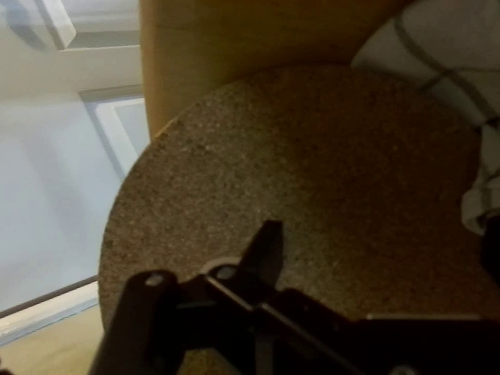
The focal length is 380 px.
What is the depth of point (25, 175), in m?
0.600
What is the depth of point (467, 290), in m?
0.157
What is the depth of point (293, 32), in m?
0.152
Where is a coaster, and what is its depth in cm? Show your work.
Pixel: (335, 187)
Edges: (117, 195), (460, 196)
Apparent span = sqrt((460 - 117)**2 + (196 - 195)**2) = 343 px
Physical span ~ 14.1 cm
Distance = focal length * physical span / apparent span = 380 * 14.1 / 343 = 15.6 cm
